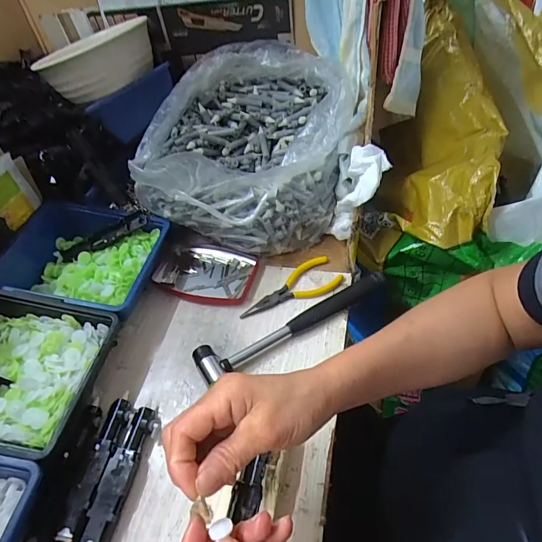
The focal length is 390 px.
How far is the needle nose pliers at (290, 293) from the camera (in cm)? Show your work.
Opposite edges: (240, 318), (343, 276)
Actual size parallel to the image plane ≈ 13.3 cm
Size in the image = √((343 − 240)² + (318 − 276)²) = 111 px
Depth = focal length × actual size / size in the image = 390 × 13.3 / 111 = 46.7 cm
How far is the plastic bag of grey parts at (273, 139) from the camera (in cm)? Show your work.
Opposite edges: (129, 162), (339, 162)
Actual size parallel to the image plane ≈ 27.9 cm
Size in the image = 339 − 129 = 210 px
Depth = focal length × actual size / size in the image = 390 × 27.9 / 210 = 51.8 cm
